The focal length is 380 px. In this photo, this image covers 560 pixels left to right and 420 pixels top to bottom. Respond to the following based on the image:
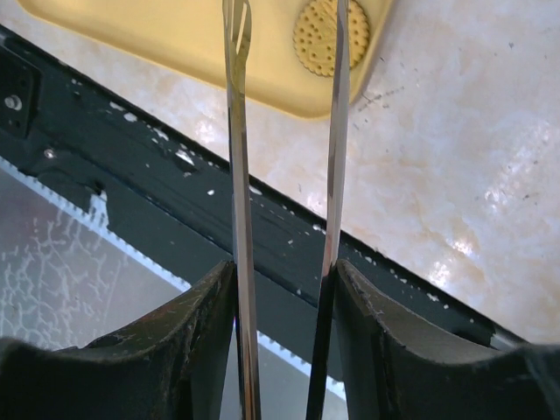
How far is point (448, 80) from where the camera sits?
232mm

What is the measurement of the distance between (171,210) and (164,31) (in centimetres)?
14.4

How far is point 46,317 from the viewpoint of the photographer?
17.32 inches

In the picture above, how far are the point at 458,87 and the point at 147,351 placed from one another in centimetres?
23.7

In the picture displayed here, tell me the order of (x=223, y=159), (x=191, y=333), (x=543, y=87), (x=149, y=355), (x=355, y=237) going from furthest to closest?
(x=223, y=159) > (x=355, y=237) > (x=543, y=87) > (x=191, y=333) > (x=149, y=355)

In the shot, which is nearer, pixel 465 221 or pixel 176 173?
pixel 465 221

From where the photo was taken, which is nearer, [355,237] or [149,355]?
[149,355]

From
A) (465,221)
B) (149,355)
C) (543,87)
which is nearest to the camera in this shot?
(149,355)

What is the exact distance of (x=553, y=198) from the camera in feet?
0.749

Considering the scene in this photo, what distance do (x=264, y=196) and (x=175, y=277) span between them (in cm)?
12.4

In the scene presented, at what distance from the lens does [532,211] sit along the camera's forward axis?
23.5cm

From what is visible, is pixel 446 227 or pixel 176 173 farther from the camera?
pixel 176 173

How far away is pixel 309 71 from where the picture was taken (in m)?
0.256

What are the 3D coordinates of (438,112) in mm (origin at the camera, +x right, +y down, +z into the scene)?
(102, -63, 239)

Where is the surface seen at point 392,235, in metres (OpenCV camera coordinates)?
(0.082, 0.019, 0.274)

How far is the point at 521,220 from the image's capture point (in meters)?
0.239

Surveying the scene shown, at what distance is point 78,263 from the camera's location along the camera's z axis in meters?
0.396

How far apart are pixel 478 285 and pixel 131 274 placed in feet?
1.004

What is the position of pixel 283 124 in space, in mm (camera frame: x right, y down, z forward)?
(3, -63, 280)

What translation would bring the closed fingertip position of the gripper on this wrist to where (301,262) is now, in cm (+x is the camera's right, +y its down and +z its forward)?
(1.5, 2.0, 15.6)

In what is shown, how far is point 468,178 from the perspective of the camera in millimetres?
243

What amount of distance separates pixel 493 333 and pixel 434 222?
9.4 cm

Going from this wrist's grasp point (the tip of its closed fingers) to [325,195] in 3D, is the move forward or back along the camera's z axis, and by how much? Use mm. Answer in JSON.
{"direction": "forward", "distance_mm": 134}

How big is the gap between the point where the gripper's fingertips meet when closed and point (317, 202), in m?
0.144

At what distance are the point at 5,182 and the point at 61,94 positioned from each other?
0.128 meters

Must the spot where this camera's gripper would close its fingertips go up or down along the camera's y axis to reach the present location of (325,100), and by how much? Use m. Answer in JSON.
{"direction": "up", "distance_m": 0.097}

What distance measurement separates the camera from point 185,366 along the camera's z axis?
7.5 cm
